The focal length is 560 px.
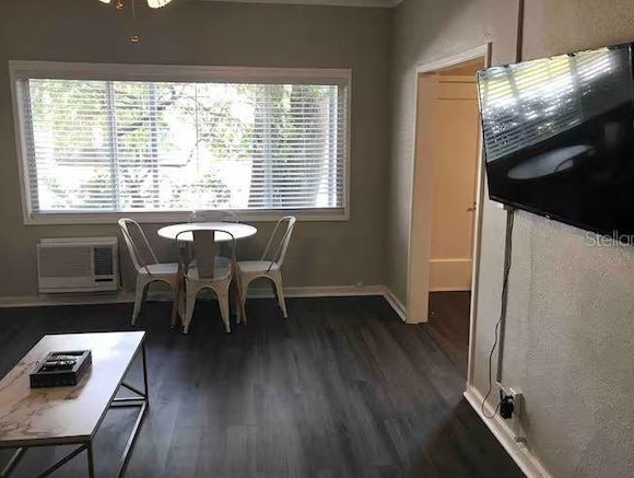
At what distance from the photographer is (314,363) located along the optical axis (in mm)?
3779

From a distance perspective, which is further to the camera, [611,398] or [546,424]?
[546,424]

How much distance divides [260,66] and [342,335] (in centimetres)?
245

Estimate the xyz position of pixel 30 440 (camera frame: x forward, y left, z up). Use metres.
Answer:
(2.09, 1.07, -0.75)

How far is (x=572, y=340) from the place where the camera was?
223 centimetres

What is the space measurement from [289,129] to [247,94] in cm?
48

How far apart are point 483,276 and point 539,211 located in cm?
86

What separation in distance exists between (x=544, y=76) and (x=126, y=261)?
4036 mm

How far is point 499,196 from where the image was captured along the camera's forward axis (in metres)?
2.68

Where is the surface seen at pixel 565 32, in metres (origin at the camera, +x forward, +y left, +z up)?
(2.23, -1.00, 0.83)

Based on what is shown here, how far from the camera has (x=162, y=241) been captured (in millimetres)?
5108

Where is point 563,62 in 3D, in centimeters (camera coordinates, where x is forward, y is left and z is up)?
(201, -89, 64)

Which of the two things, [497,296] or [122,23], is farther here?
[122,23]

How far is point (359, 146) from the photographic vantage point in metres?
5.17

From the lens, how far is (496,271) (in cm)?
292

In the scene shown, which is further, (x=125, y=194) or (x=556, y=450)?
(x=125, y=194)

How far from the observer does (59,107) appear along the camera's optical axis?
4848 mm

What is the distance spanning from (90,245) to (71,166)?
72 cm

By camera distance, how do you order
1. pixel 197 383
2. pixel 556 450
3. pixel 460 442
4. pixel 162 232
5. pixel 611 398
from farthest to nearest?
1. pixel 162 232
2. pixel 197 383
3. pixel 460 442
4. pixel 556 450
5. pixel 611 398

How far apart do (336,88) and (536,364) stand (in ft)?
11.0

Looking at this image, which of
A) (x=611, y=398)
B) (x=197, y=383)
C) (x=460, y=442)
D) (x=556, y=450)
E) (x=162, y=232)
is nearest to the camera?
(x=611, y=398)

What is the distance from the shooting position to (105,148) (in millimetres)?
4959

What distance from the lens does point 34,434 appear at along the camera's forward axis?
2118 mm
